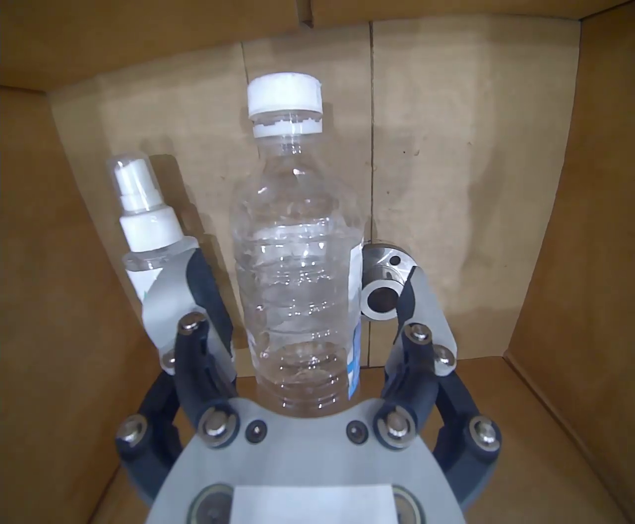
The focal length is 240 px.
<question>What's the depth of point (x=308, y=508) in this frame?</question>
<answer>about 1.8 inches</answer>
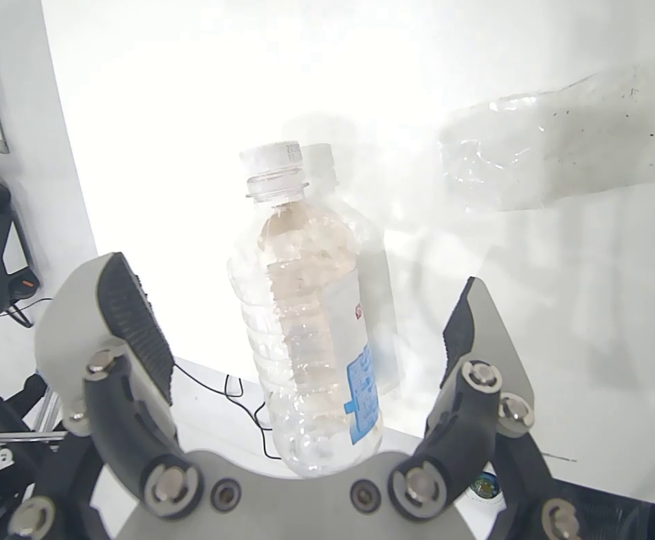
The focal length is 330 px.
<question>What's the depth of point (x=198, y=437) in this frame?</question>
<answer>about 54.6 inches</answer>
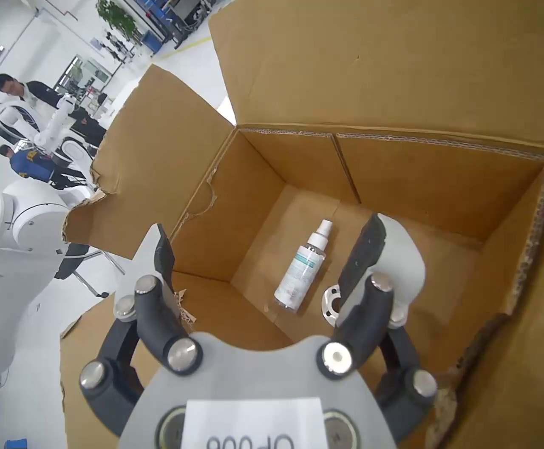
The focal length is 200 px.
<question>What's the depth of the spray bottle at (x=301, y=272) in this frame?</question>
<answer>about 11.1 inches</answer>
